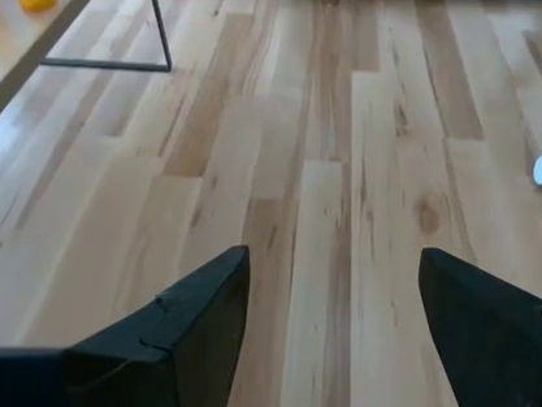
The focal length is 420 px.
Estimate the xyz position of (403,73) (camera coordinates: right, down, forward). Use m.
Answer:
(0.152, -0.148, 0.466)

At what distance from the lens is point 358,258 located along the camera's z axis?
12.74 inches

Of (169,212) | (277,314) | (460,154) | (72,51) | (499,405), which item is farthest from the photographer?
(72,51)

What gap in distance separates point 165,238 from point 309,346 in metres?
0.142

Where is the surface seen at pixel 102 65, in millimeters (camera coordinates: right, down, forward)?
(-191, -157, 490)

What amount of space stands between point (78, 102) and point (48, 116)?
0.106ft

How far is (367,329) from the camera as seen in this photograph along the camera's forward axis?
0.945ft

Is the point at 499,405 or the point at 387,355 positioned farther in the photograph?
the point at 387,355

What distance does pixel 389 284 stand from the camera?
308mm

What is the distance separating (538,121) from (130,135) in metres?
0.412

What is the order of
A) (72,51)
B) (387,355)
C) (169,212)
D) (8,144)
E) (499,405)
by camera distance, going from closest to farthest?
(499,405) < (387,355) < (169,212) < (8,144) < (72,51)

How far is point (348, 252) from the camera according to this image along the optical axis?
0.326 meters

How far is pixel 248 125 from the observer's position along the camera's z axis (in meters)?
0.421

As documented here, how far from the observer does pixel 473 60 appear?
0.477 metres

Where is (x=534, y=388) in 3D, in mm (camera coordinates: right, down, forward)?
(41, 28, 62)

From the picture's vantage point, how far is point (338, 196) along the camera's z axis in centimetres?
36.1

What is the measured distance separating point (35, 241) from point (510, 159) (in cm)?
41.9

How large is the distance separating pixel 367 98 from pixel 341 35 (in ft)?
0.410

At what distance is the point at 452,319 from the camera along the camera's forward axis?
87 mm

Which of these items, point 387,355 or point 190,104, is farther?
point 190,104

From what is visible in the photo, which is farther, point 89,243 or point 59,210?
point 59,210

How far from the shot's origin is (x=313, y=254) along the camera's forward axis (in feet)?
1.073

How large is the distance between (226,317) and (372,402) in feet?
0.709
